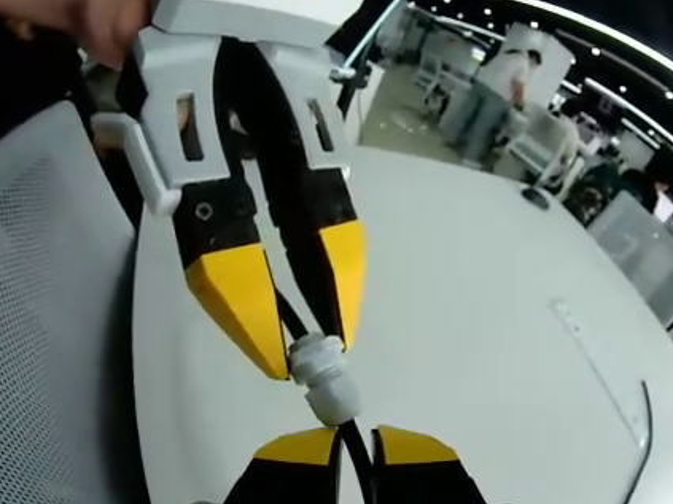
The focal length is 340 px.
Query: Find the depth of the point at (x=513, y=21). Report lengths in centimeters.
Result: It's 396.6 centimeters away.
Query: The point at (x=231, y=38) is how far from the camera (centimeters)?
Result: It's about 11.2 centimeters away.
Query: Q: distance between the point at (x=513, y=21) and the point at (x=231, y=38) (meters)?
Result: That's roughly 6.077 meters.
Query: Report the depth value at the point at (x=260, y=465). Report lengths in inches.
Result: The point at (x=260, y=465) sits about 2.8 inches away.
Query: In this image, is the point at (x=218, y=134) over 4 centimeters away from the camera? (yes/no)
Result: yes
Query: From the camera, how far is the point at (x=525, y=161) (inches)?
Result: I'd estimate 100.2 inches.
